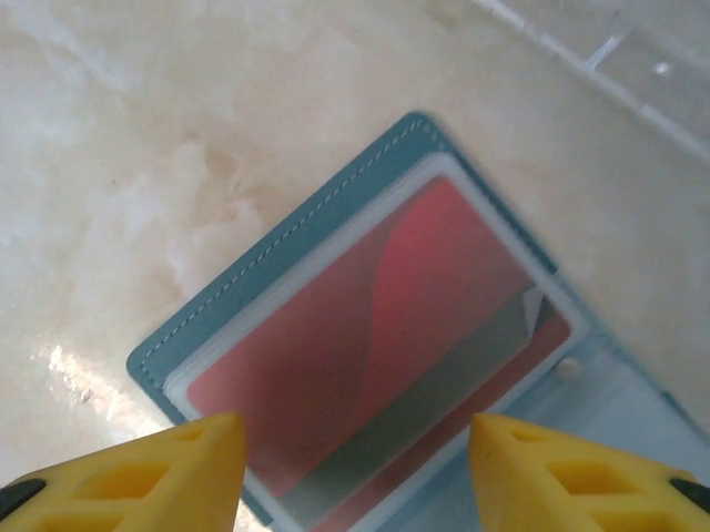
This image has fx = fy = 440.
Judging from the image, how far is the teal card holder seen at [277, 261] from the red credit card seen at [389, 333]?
approximately 0.03 m

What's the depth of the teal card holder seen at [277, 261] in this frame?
approximately 0.11 m

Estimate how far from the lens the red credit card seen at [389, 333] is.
approximately 0.11 m

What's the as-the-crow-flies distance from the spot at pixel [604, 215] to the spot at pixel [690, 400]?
approximately 0.06 m

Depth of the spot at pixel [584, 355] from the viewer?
approximately 0.11 m

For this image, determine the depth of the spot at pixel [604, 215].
approximately 0.12 m

